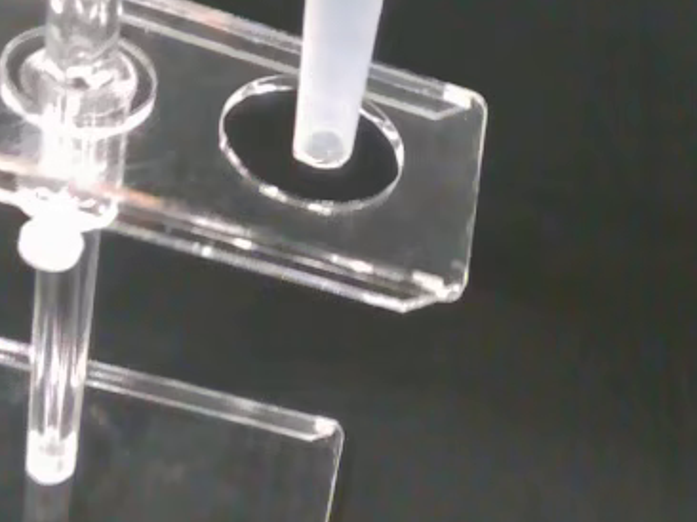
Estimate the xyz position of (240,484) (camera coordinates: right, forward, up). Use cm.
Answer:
(-3.9, 43.0, -8.3)

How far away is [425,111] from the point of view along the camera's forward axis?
30.4 cm

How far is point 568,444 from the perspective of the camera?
0.48 meters

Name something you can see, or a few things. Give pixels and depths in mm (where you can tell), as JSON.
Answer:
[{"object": "rack", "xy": [398, 237], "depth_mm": 274}, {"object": "funnel stem", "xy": [336, 52]}]

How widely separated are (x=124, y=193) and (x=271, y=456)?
0.20 metres

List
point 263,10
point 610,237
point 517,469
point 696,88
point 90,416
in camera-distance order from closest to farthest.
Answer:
point 90,416
point 517,469
point 610,237
point 263,10
point 696,88

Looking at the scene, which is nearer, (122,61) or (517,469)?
(122,61)

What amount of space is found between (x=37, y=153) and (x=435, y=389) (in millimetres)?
261

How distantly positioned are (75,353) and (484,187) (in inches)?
10.49

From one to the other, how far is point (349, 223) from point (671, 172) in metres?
0.39

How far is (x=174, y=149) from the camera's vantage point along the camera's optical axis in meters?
0.27

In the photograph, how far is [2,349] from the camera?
17.68 inches

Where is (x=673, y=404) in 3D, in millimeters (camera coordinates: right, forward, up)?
(146, 512, -65)

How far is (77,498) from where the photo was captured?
414 mm

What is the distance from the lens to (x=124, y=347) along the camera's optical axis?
18.29 inches

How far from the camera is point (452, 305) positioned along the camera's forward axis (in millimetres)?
519

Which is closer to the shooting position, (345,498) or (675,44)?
(345,498)

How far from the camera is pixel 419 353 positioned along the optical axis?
0.50 m
